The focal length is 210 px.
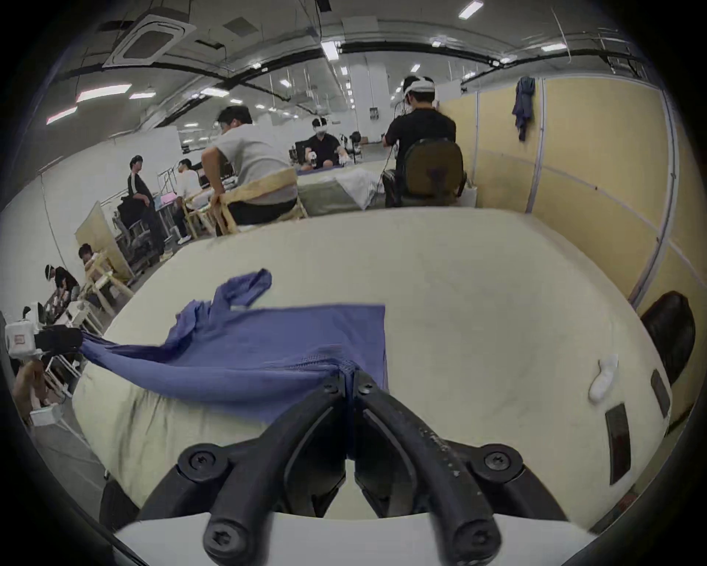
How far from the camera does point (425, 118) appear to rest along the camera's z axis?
3.224ft

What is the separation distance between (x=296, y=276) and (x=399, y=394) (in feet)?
1.312

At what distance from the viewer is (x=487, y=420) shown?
21.2cm

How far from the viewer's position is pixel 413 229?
693 mm

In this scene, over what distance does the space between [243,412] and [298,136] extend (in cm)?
755.3

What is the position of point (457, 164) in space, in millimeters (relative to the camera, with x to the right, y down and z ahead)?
(639, -736, 1050)

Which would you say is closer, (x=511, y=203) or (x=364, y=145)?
(x=511, y=203)

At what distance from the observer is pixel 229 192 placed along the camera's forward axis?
919mm

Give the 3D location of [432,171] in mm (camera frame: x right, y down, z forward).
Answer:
(478, -679, 1097)

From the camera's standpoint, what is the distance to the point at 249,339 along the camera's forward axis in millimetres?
384

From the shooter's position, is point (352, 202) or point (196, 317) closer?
point (196, 317)

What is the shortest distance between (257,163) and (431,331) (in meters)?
1.150

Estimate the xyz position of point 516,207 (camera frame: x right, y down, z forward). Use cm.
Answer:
(126.1, -59.1, 123.5)

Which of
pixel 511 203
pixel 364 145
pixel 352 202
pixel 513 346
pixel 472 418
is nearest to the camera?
pixel 472 418

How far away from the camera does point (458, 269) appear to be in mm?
487

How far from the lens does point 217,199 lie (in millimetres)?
960

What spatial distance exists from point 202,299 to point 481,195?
2.330 meters

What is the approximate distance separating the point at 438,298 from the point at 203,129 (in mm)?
8772

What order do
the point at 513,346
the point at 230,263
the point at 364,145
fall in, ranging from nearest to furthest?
the point at 513,346
the point at 230,263
the point at 364,145

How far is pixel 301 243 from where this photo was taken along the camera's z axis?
2.360 ft

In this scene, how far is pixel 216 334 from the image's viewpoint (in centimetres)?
40.1

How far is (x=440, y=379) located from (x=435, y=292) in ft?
0.676

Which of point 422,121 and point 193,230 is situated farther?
point 193,230
